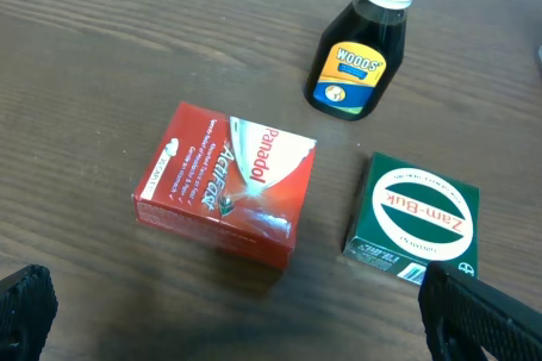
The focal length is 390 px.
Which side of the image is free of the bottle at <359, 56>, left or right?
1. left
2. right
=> 1
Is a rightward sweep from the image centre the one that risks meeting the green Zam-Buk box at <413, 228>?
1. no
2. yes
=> 2
